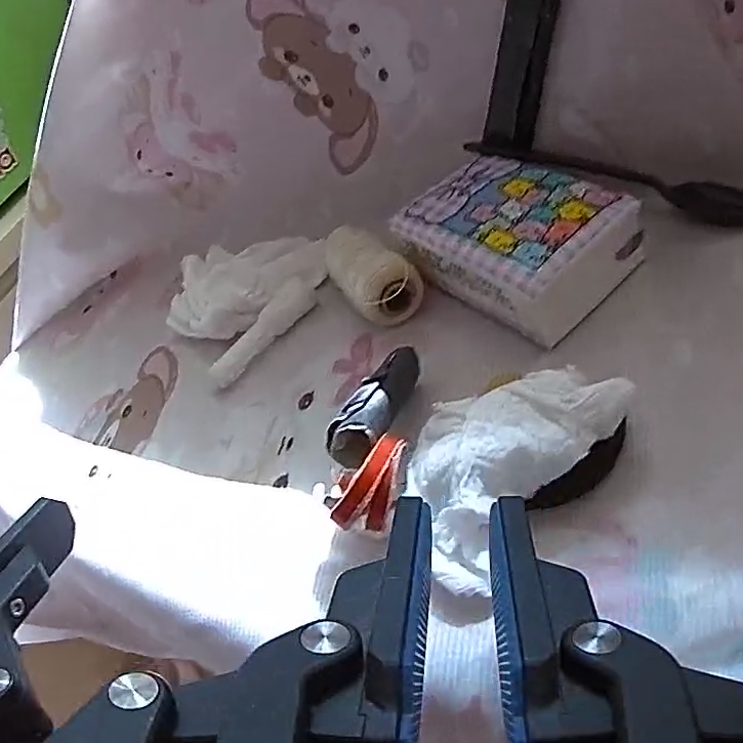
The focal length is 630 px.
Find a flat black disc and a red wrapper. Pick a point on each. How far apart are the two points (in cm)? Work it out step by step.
Flat black disc: pixel (586, 466), depth ≈ 15.3 cm
Red wrapper: pixel (371, 472), depth ≈ 14.9 cm
Offset in the image plane ≈ 5.3 cm
Depth offset = 15.3 − 14.9 = 0.4 cm
Total distance = √(offset in the image plane² + depth offset²) = √(5.3² + 0.4²) = 5.3 cm
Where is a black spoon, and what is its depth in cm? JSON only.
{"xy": [664, 189], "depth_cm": 21.3}
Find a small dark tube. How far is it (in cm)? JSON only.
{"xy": [371, 404], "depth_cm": 15.9}
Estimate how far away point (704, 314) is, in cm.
18.4
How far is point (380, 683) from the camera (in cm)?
7.2
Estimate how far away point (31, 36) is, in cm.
45.3
